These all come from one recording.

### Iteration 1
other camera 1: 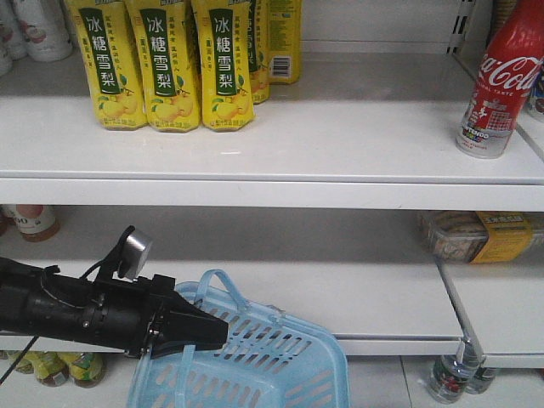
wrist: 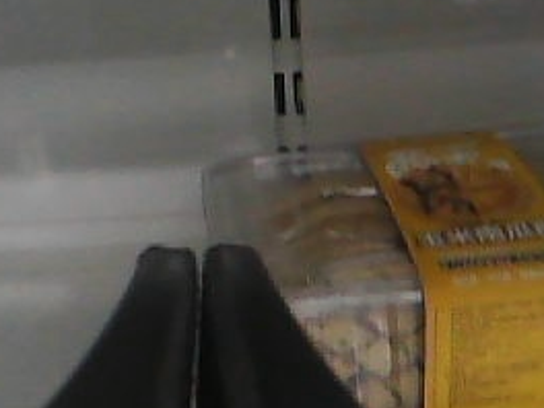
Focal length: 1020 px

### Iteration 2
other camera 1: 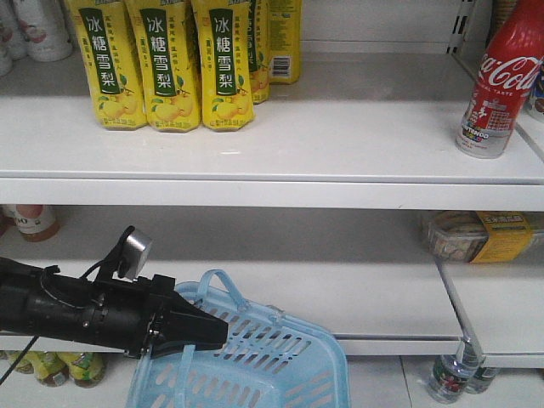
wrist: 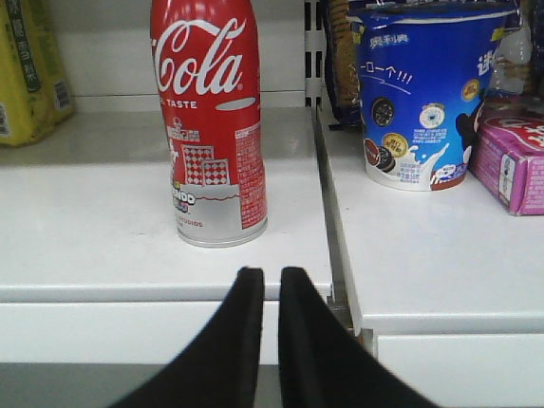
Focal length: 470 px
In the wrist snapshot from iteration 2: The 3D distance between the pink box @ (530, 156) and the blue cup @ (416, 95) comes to 6.9 centimeters.
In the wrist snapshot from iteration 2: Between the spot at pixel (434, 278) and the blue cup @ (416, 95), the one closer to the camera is the spot at pixel (434, 278).
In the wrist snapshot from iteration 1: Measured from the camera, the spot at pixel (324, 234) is 48.3 centimeters away.
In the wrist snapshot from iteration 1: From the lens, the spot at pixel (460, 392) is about 46.3 centimeters away.
